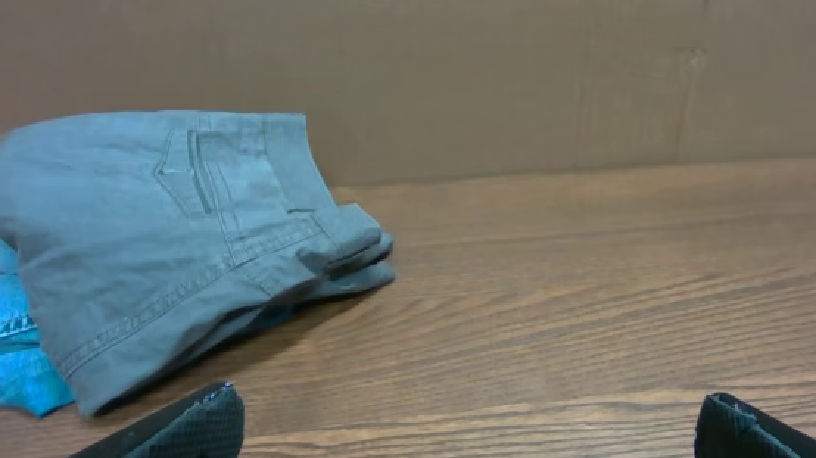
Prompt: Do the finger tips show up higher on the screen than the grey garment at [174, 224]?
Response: no

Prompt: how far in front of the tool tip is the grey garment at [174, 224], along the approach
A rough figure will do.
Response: 22 centimetres

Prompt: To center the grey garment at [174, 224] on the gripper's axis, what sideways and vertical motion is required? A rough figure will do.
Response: left by 20 centimetres / down by 6 centimetres

